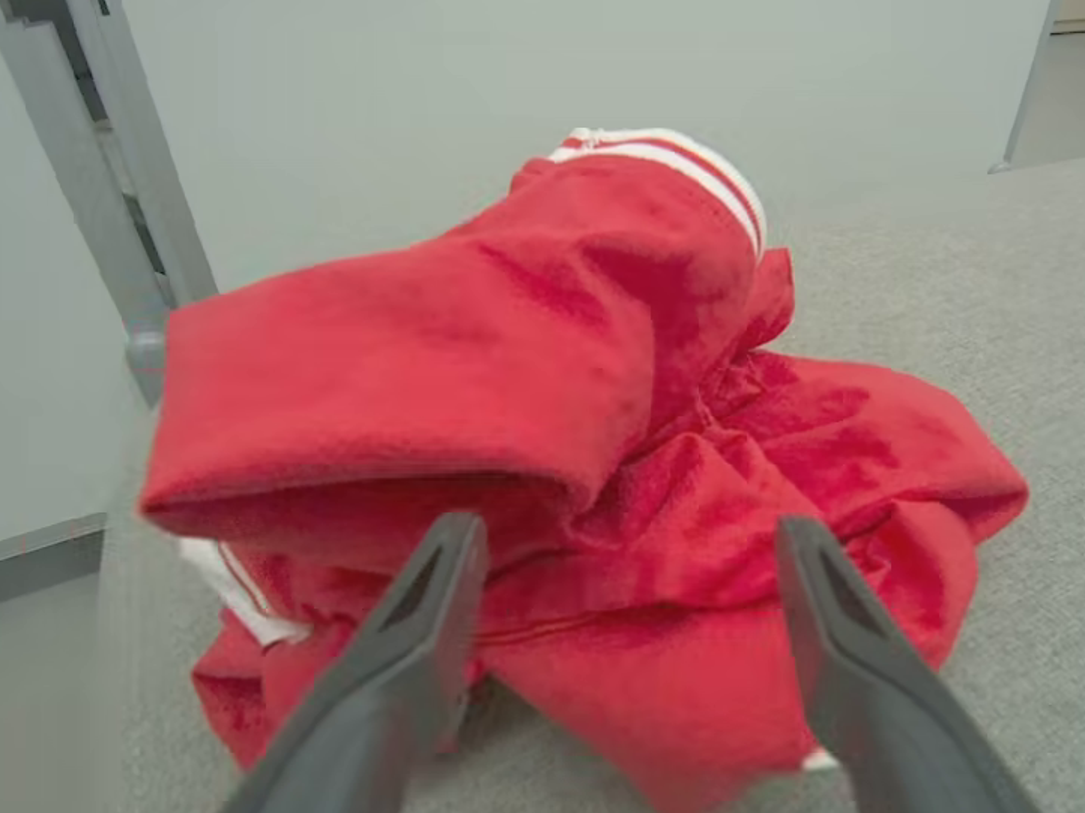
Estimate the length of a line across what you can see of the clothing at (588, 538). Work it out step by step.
Real size ≈ 13.3 cm
Edges: (450, 230), (711, 810)
Size in the image = √((711 − 450)² + (810 − 230)²) = 636 px
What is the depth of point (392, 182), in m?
0.640
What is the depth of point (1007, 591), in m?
0.216
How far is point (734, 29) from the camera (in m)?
0.699
